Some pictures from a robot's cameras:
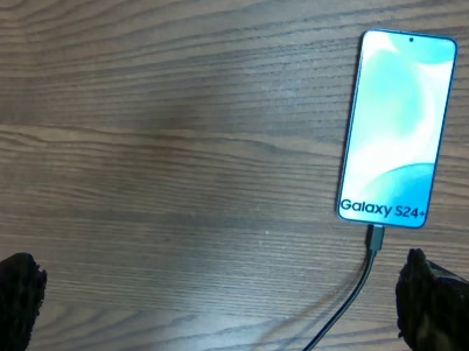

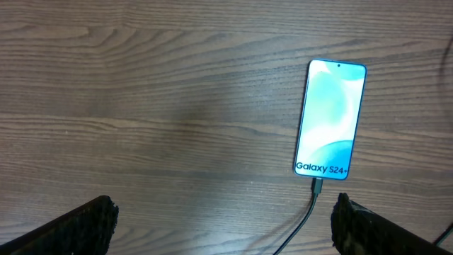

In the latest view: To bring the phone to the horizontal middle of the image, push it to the left.
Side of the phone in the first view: right.
